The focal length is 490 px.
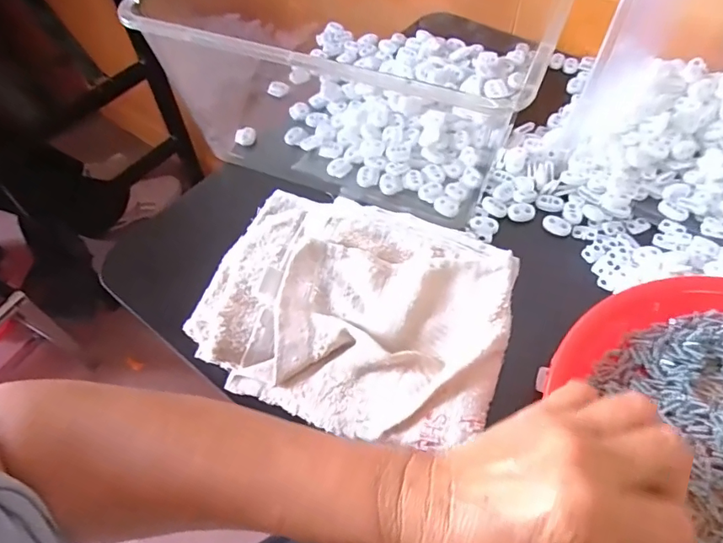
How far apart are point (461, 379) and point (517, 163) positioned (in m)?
0.217

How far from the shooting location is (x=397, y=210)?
16.30 inches

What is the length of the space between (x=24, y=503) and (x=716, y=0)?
614 mm

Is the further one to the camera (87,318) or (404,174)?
(87,318)

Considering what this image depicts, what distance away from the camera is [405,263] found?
37.4cm

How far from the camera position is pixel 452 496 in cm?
22.3

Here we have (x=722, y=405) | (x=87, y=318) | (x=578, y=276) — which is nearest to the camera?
(x=722, y=405)

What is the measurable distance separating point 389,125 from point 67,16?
740 millimetres

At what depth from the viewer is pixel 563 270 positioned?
38.4cm

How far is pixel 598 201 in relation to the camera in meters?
0.408

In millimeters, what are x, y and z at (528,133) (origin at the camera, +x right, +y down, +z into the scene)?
(157, -129, 464)

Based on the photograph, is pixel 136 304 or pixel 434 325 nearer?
pixel 434 325

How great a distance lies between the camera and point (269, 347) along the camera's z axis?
33.1 centimetres

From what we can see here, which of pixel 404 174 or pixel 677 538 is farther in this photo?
pixel 404 174

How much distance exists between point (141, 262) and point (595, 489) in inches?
14.27

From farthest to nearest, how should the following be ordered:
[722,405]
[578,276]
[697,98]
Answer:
1. [697,98]
2. [578,276]
3. [722,405]

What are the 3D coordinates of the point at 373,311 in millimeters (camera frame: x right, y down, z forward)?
(9, 28, 346)

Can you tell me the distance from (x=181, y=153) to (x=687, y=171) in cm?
112.0

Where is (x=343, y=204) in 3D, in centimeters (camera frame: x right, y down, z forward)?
(-1.5, -5.7, 42.2)

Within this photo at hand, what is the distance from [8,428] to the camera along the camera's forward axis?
237 mm

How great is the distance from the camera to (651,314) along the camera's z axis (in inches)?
13.20

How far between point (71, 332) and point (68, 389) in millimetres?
1056

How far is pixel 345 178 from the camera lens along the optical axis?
0.443m
